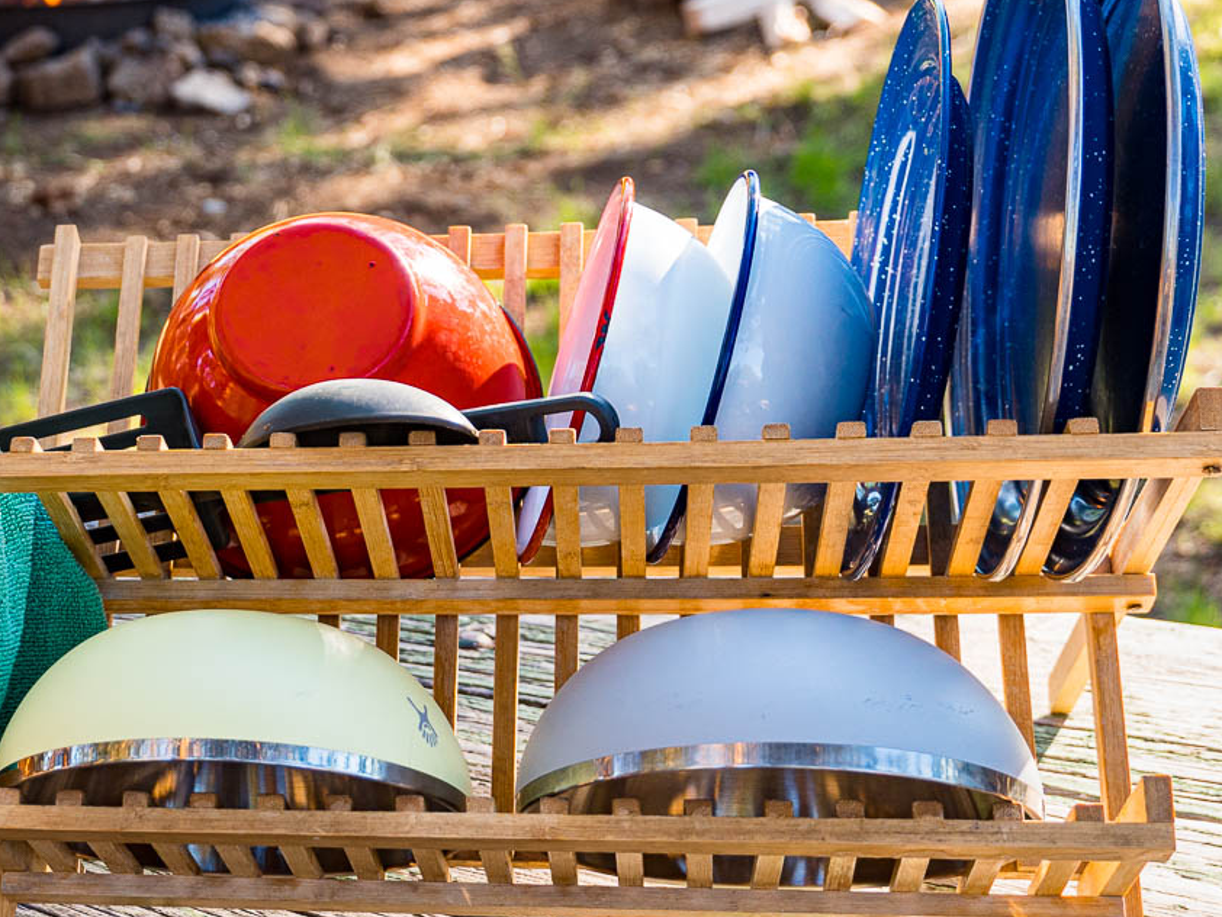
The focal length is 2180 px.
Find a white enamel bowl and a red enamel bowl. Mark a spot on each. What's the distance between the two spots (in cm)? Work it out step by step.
White enamel bowl: at (775, 726), depth ≈ 73.5 cm
Red enamel bowl: at (341, 335), depth ≈ 84.2 cm
Gap across the image ≈ 20.7 cm
Depth gap = 84.2 - 73.5 = 10.7 cm
Total distance = √(gap across the image² + depth gap²) = √(20.7² + 10.7²) = 23.3 cm
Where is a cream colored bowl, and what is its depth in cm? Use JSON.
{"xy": [230, 718], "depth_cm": 74.9}
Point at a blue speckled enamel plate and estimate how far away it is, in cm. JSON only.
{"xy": [913, 248], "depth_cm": 86.3}
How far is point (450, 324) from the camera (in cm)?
84.9
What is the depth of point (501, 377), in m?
0.864
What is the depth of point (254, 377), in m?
0.841
